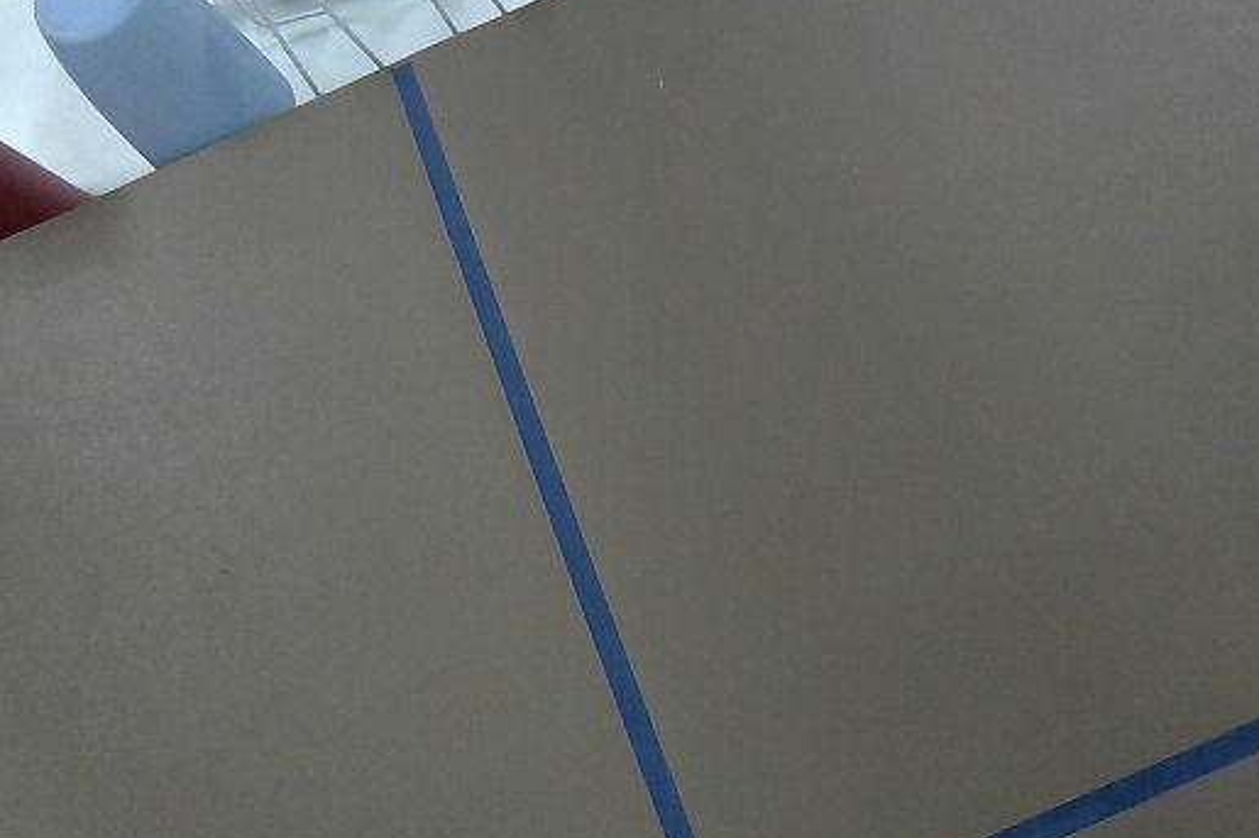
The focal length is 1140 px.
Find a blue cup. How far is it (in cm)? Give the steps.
Position in the image: (160, 47)
Edge pixels: (101, 110), (208, 2)
Size in the image = √((208 − 101)² + (110 − 2)²) = 152 px
True size ≈ 6.7 cm
Distance from the camera = focal length × true size ÷ size in the image = 1140 × 6.7 ÷ 152 = 50.2 cm
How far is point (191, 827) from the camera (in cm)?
44.2
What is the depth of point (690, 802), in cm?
42.0
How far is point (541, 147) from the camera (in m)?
0.502
